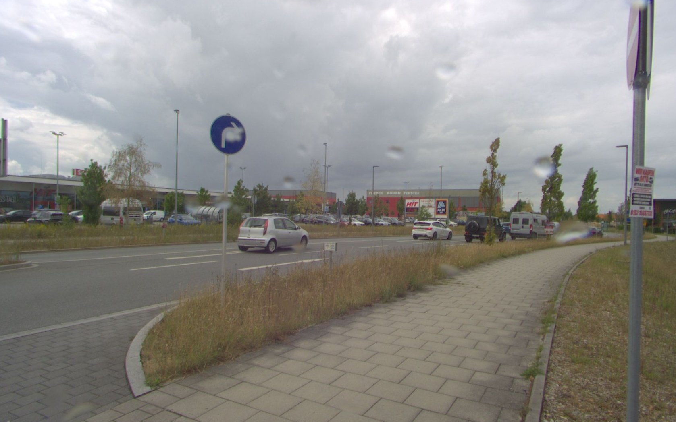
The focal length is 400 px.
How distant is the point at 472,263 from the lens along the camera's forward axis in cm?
1334

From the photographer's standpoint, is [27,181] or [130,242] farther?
[27,181]

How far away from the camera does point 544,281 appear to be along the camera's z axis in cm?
997

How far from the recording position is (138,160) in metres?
25.6

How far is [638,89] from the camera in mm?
2475

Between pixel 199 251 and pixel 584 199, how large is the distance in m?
36.3

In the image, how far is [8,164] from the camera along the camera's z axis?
1442cm

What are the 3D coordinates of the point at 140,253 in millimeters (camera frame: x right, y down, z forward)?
(-7508, 1555, 14820)

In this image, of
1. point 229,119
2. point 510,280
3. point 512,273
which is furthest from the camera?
point 512,273

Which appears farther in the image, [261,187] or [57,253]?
[261,187]

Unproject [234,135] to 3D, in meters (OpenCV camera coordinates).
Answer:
(-1.62, -1.14, 6.14)

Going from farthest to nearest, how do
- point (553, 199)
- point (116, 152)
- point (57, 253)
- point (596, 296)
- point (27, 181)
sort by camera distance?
point (27, 181) → point (553, 199) → point (116, 152) → point (57, 253) → point (596, 296)

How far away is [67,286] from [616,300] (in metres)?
10.6

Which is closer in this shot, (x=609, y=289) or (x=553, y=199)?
(x=609, y=289)

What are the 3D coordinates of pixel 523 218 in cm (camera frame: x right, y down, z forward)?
(1649, 68, 3575)

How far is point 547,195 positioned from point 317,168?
21050 mm

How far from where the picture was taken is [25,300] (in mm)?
6774

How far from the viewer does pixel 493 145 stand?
20.4m

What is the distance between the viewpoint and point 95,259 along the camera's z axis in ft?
40.3

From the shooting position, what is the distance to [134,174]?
25143mm

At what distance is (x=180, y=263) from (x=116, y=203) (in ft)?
54.9

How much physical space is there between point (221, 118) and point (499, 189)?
17.5 m

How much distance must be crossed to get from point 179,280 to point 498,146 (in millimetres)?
16930
